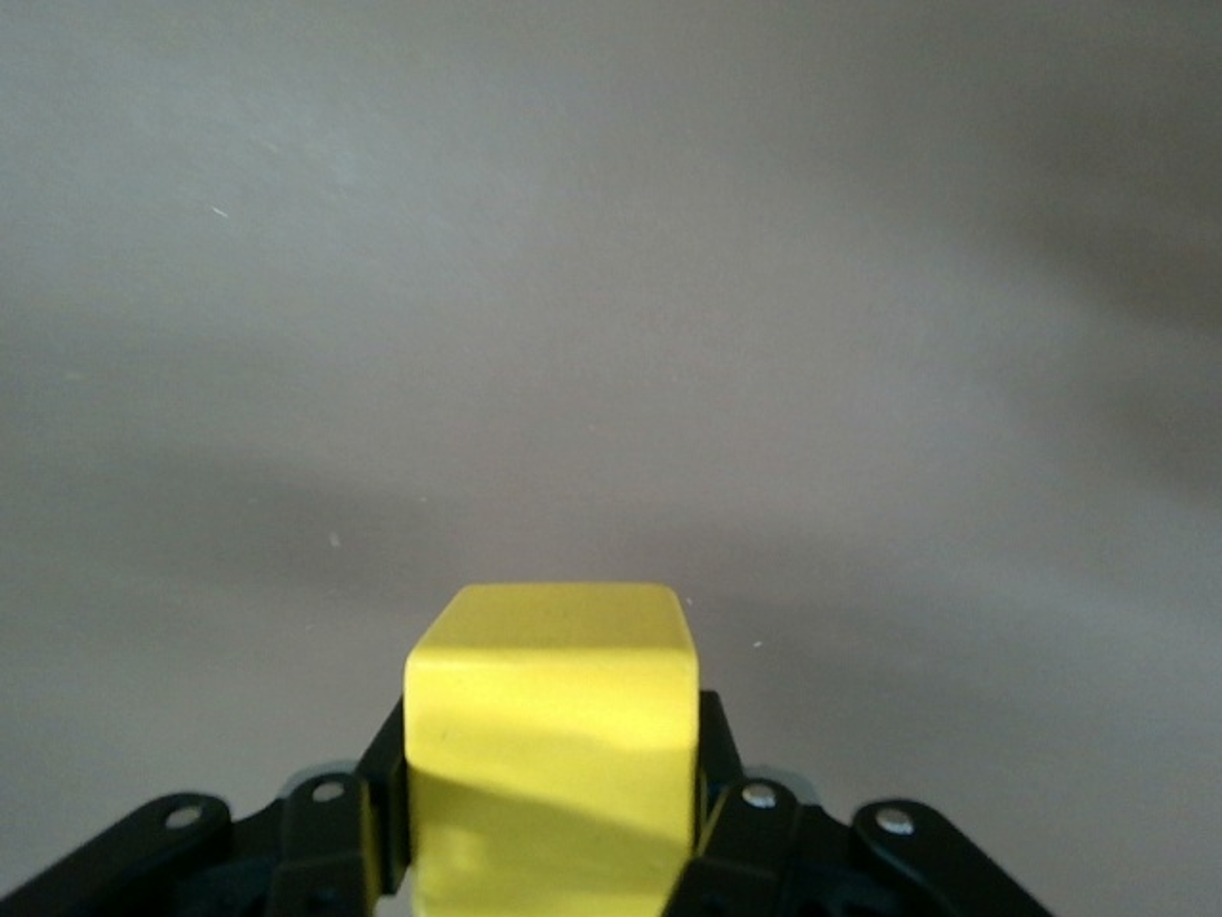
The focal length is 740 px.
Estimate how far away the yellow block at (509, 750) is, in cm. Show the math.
Physical size ≈ 5.1 cm
Edge pixels: (405, 750), (695, 750)
Apparent size = 695 - 405 = 290 px
Distance from the camera = focal length × physical size / apparent size = 740 × 5.1 / 290 = 13.0 cm
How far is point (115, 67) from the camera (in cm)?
29.3
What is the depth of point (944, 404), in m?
0.31
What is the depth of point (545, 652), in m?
0.13
